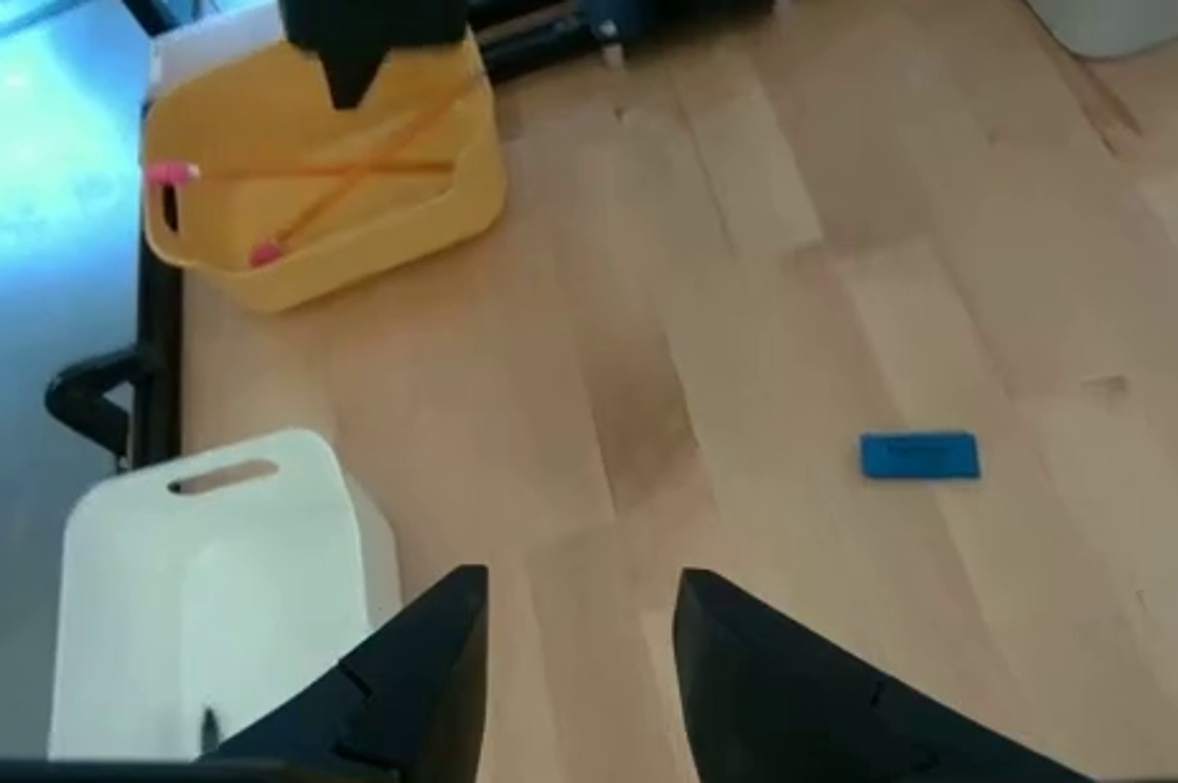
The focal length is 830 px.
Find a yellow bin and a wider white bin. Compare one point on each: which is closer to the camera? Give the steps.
Yellow bin: pixel (245, 118), depth: about 51.8 cm
Wider white bin: pixel (230, 580), depth: about 44.1 cm
Comparison: 44.1 < 51.8
Answer: wider white bin
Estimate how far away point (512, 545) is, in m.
0.412
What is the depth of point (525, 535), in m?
0.412
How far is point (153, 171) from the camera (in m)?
0.475
